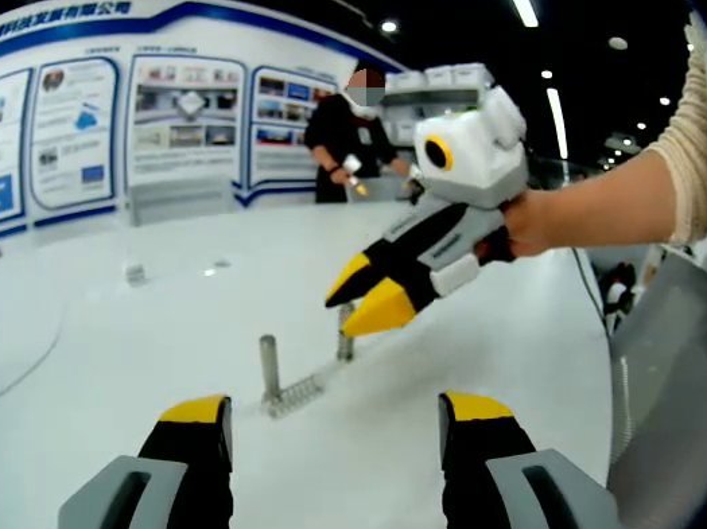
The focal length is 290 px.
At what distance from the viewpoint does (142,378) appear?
0.188 m

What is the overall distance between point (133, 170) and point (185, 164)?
40.5 centimetres

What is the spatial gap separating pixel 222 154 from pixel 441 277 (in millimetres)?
2261

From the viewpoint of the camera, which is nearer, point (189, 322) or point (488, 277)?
point (189, 322)

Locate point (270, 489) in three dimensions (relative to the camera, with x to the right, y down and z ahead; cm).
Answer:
(-4.7, 13.5, 12.6)

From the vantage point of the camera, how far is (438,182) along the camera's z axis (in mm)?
208

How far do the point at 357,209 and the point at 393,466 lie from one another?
3.815 feet

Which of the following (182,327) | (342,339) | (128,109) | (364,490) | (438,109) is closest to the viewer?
(364,490)

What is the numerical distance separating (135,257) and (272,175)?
2.027 meters

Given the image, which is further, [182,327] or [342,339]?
[182,327]

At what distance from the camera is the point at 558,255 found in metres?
0.757

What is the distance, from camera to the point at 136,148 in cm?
144.4

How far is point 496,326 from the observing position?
0.335 m

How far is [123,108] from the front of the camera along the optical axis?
125.5cm

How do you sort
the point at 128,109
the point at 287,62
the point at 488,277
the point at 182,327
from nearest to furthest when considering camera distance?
the point at 182,327 → the point at 488,277 → the point at 128,109 → the point at 287,62

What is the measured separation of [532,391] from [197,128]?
2.322m

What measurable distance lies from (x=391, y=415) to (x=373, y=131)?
164.9 cm

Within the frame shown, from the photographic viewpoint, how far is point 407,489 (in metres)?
0.134

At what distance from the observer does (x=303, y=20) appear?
1998 millimetres

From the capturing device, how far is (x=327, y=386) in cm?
22.4

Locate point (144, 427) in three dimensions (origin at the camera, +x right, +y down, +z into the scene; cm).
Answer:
(-15.1, 12.2, 14.3)

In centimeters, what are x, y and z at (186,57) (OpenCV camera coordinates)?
(-121.3, -157.3, 144.3)

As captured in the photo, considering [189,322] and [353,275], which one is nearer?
[353,275]
